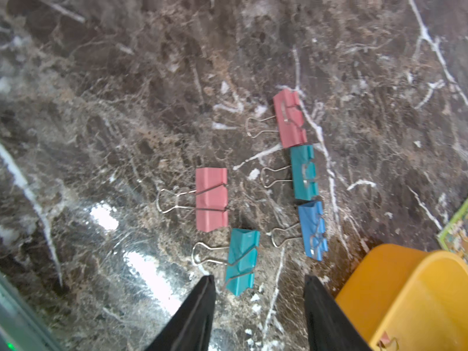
### Would taping a card over the left half of the image leave the yellow storage box seen at [444, 305] mostly uncovered?
Yes.

### What sign is the yellow storage box seen at [444, 305]'s horizontal offset from centre if rightward counts as positive, negative or positive?
Positive.

